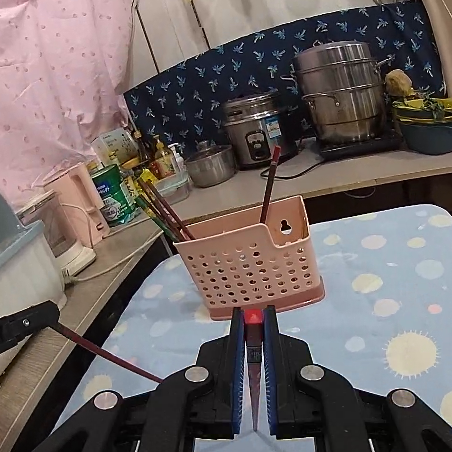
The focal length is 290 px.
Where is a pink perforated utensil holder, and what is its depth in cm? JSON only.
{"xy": [243, 262], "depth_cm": 39.6}
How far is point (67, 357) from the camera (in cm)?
39.5
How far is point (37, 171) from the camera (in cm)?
74.8
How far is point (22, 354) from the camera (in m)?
0.401
